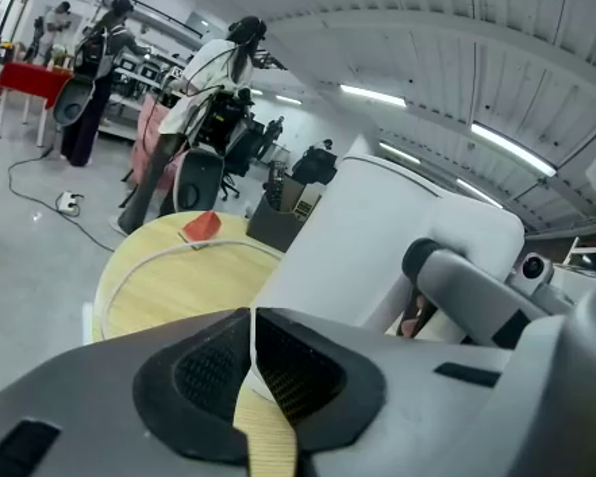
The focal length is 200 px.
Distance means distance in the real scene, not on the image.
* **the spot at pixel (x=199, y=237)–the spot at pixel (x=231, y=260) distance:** 7.6 centimeters
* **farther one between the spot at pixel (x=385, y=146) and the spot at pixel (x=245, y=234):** the spot at pixel (x=385, y=146)
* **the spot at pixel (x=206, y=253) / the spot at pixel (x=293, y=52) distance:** 445.7 centimeters
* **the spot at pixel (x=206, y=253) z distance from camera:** 33.4 centimeters
